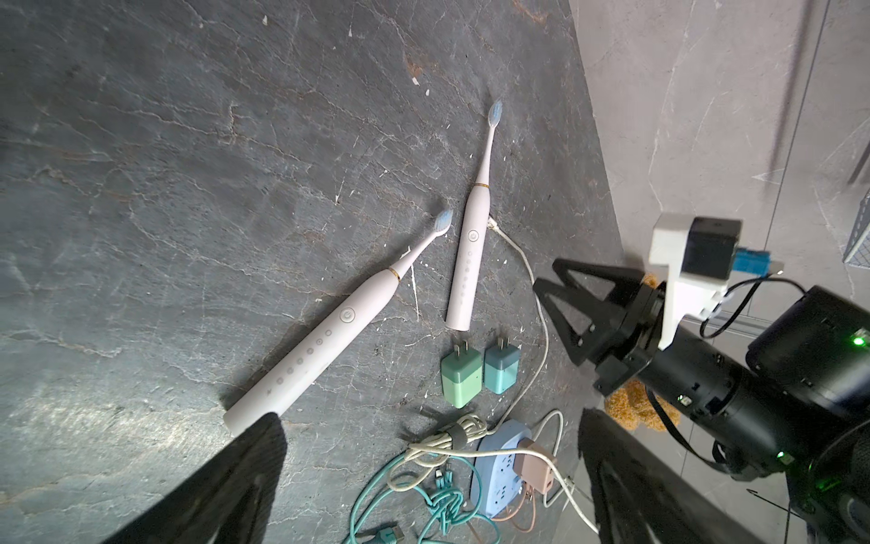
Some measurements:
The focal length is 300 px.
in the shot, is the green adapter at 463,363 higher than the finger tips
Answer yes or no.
Yes.
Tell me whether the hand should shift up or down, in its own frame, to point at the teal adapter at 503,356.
In the gripper's frame, the vertical direction toward the teal adapter at 503,356 is down.
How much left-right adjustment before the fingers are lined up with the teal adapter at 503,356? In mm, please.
83 millimetres to the right, more or less.
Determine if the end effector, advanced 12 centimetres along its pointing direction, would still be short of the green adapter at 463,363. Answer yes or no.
Yes.
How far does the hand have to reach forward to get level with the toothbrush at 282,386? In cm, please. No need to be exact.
That'd be 7 centimetres.
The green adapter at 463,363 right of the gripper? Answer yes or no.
Yes.
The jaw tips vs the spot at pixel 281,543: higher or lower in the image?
In the image, the jaw tips appear higher than the spot at pixel 281,543.
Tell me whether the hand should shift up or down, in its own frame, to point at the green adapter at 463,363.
For pointing at the green adapter at 463,363, the required vertical shift in gripper coordinates is down.
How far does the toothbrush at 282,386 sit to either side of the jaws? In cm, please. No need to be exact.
For the toothbrush at 282,386: 9 centimetres to the left.
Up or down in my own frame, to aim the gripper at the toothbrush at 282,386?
In the tool frame, the vertical direction toward the toothbrush at 282,386 is down.
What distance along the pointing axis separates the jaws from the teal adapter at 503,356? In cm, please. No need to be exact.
Still 21 centimetres.
